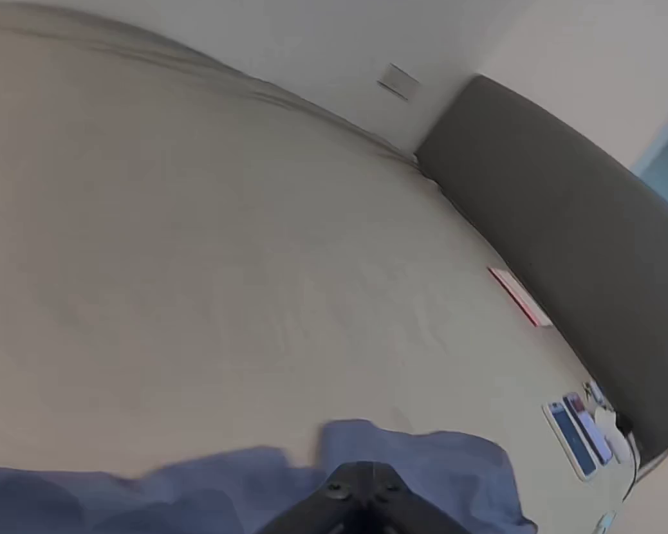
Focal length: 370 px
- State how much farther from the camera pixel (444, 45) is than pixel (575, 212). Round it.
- 35 cm
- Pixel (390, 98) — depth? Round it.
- 142 cm
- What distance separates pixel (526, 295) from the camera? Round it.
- 96 cm
